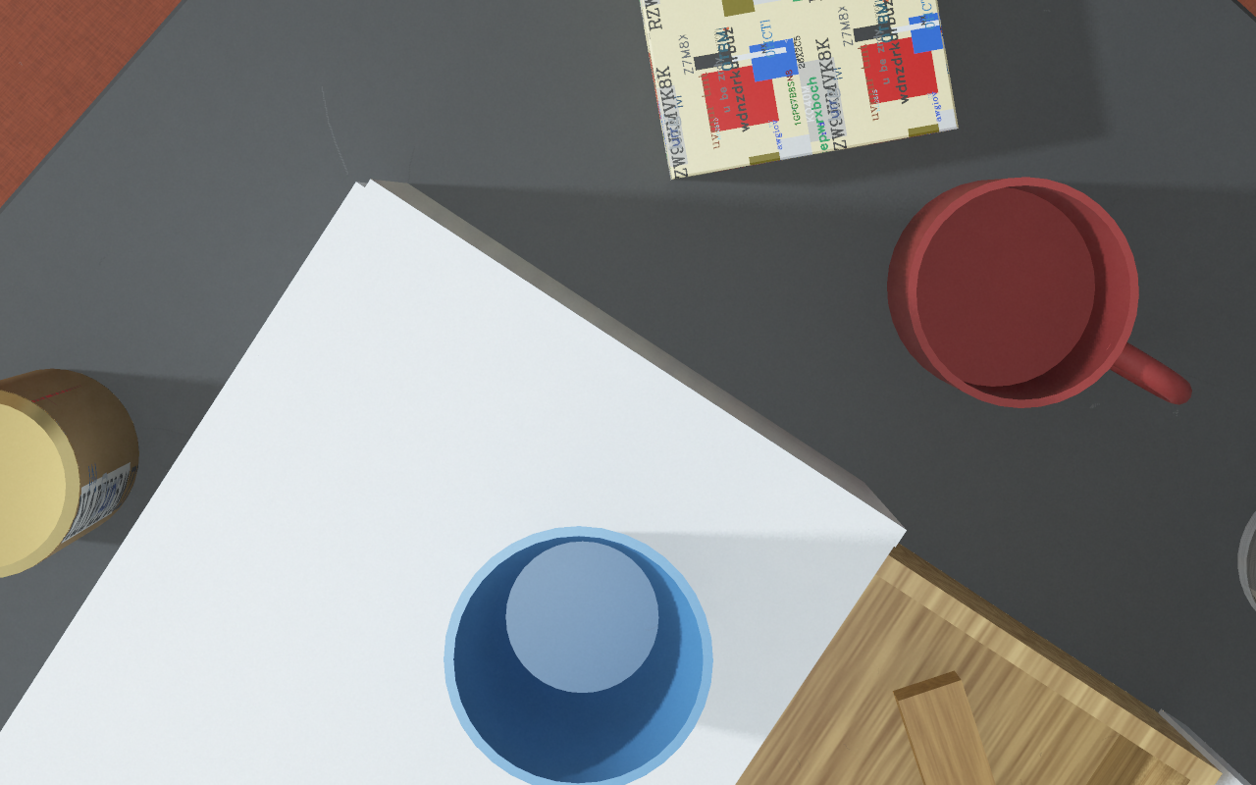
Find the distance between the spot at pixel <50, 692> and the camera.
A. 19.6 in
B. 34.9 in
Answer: B.
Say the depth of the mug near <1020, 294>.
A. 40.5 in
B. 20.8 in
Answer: A.
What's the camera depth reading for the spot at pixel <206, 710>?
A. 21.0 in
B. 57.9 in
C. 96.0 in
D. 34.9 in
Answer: D.
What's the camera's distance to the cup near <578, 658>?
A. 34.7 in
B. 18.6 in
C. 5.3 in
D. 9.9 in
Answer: A.
